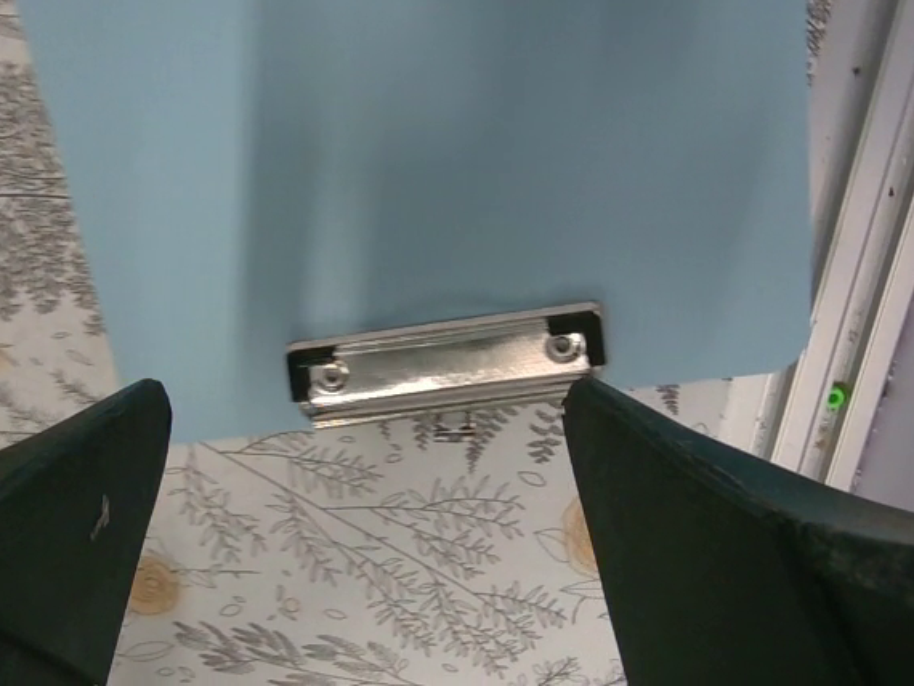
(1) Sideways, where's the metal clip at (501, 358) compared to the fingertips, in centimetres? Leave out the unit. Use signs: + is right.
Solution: 4.2
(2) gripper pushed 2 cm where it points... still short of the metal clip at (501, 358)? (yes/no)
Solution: yes
